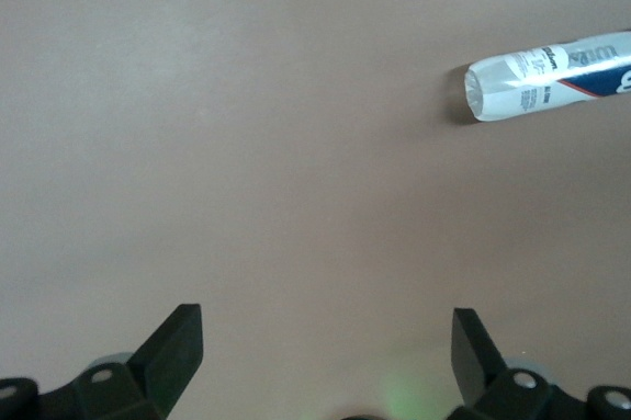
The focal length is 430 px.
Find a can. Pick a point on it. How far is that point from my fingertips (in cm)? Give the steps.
Where the fingertips would meet: at (327, 332), depth ≈ 16.4 cm
Can: at (552, 76), depth ≈ 47.5 cm
Forward = object depth − fingertip depth = 47.5 − 16.4 = 31.1 cm
Right of the fingertips ≈ 23.3 cm
Down from the fingertips ≈ -16.9 cm
Straight-line distance = √(forward² + right² + down²) = √(31.1² + 23.3² + (-16.9)²) = 42.4 cm
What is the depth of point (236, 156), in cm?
54.5
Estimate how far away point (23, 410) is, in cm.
9.4
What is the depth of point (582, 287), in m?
0.646
